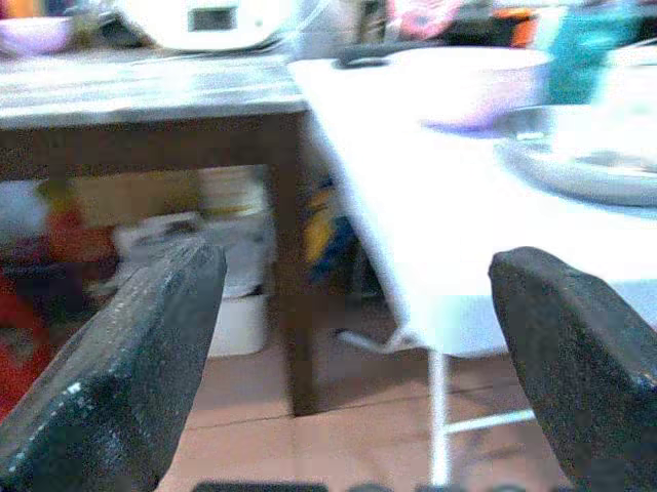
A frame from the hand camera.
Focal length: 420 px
depth of the point at <554, 438>
Answer in cm. Tell me briefly.
Close to 7.7 centimetres.
depth of the point at <174, 29>
Answer in cm. Tell me briefly.
Close to 81.2 centimetres.
depth of the point at <373, 412>
Answer in cm. Tell me briefly.
Close to 92.2 centimetres.
depth of the point at <250, 213>
Answer in cm. Tell me briefly.
Close to 113.4 centimetres.
depth of the point at <616, 451>
Answer in cm. Tell me briefly.
Close to 6.2 centimetres.
depth of the point at <378, 214>
Answer in cm. Tell me briefly.
Close to 29.0 centimetres.
Calculate the distance from the point at <378, 214> to the point at <174, 29>. Answer in cm. Answer in a sentence.
It's about 73.6 centimetres.
